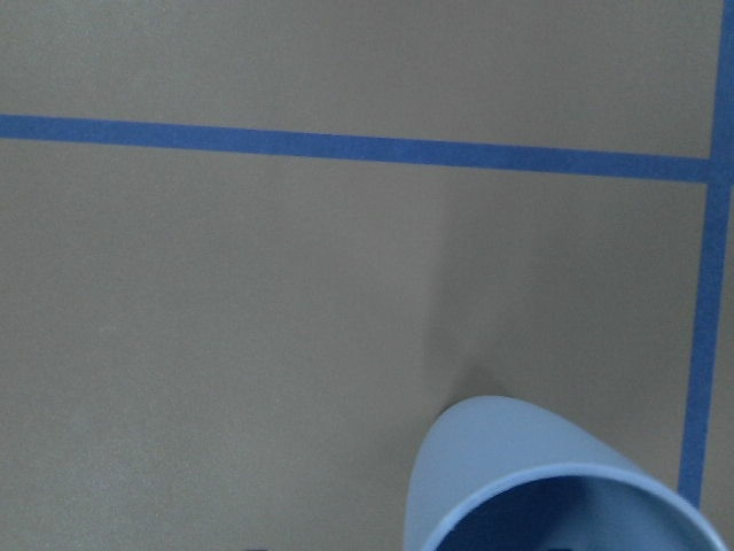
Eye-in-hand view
Where along the depth axis is the point at (580, 321), counting from the camera?
(1) 0.222 m
(2) 0.133 m

1

Work out how far the point at (244, 111) is from the camera's viewpoint.
(1) 0.223 m
(2) 0.104 m
(3) 0.152 m
(4) 0.071 m

1

How far is the point at (727, 449) from me, looking through this camera?
(1) 0.026 m
(2) 0.054 m
(3) 0.110 m
(4) 0.223 m

4

What depth would a depth sensor at the camera report for the point at (309, 126)?
(1) 0.222 m
(2) 0.334 m

1

The point at (116, 534) and the point at (727, 449): distance?
(1) 0.172 m
(2) 0.410 m
(3) 0.265 m

3

